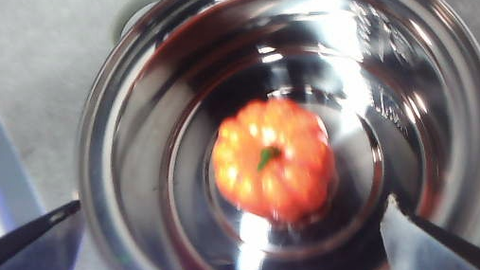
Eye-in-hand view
How far does the TCP still need to travel forward to reach the level of the pumpkin at pixel (272,157)? In inches, please. Just the number.
4.8

